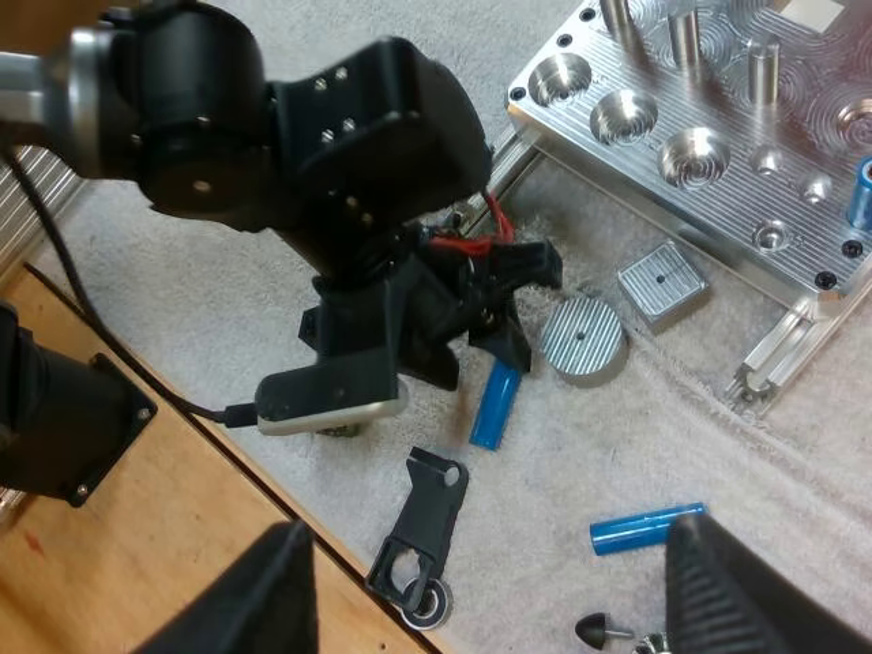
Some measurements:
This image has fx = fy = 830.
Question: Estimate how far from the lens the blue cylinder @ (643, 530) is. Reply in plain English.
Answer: The blue cylinder @ (643, 530) lies at roughly 18.4 inches from the camera.

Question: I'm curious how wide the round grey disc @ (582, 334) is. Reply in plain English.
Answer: Width-wise, the round grey disc @ (582, 334) comes in at 2.0 inches.

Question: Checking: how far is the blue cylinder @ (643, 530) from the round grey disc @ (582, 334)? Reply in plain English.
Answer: The segment joining the blue cylinder @ (643, 530) and the round grey disc @ (582, 334) has a length of 4.7 inches.

